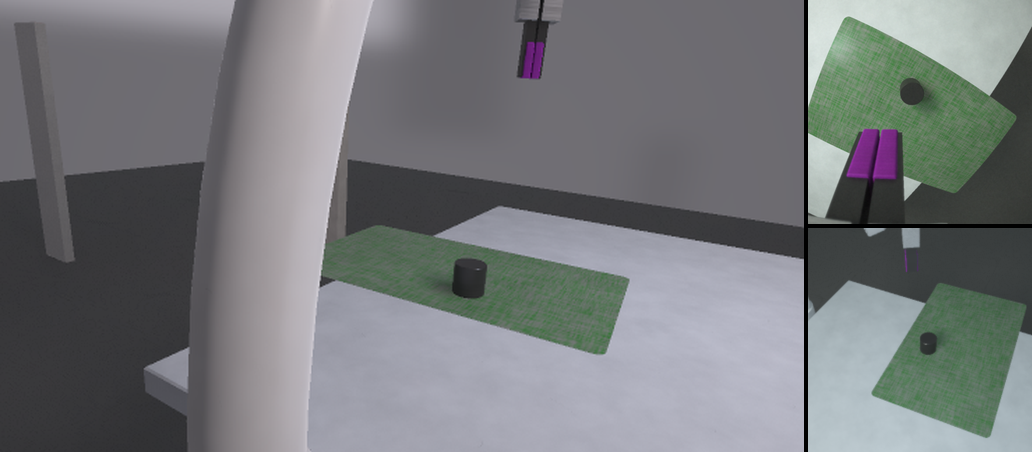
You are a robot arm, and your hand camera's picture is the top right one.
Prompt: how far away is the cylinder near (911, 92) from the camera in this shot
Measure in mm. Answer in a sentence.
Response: The estimated depth of the cylinder near (911, 92) from the camera is 354 mm.

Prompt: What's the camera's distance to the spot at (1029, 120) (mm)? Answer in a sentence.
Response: The range from the camera to the spot at (1029, 120) is 1216 mm.

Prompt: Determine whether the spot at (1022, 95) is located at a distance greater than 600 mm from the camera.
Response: Yes.

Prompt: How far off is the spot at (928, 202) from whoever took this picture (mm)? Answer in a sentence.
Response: The spot at (928, 202) lies at roughly 1412 mm from the camera.

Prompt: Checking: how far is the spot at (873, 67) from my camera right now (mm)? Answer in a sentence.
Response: The spot at (873, 67) appears at a camera distance of 369 mm.

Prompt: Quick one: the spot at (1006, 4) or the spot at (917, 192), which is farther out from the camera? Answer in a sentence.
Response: Looking at the spot at (917, 192) and the spot at (1006, 4), the one further back is the spot at (917, 192).

